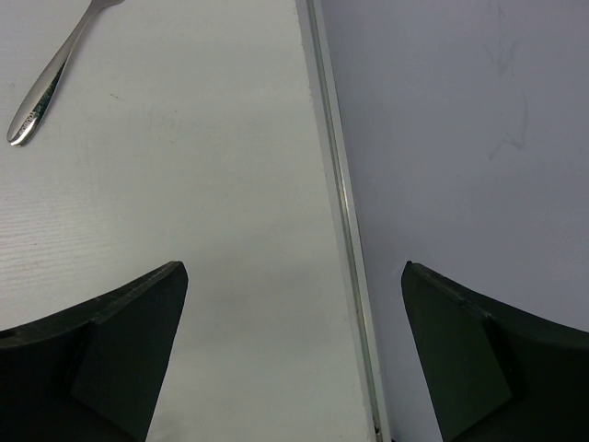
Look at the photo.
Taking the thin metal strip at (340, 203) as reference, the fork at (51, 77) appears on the left side in the photo.
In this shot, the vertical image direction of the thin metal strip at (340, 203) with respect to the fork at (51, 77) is down.
